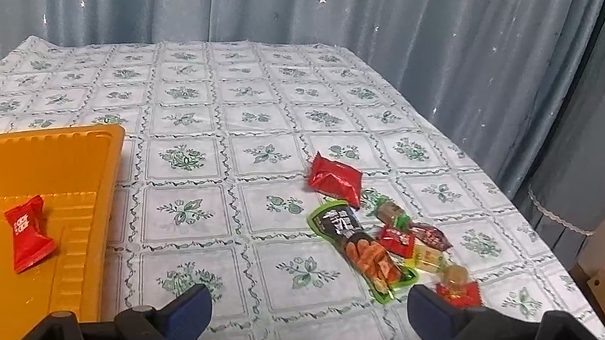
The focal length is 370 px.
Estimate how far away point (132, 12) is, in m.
0.722
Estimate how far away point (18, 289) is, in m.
0.236
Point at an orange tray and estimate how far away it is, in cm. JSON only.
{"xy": [86, 179], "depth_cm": 33.2}
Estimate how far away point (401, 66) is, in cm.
103.0
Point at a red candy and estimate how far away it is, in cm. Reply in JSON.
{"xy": [29, 233], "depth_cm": 25.2}
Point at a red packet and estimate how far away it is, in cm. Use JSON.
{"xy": [335, 179], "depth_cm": 39.2}
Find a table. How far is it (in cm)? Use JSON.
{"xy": [240, 124], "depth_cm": 48.7}
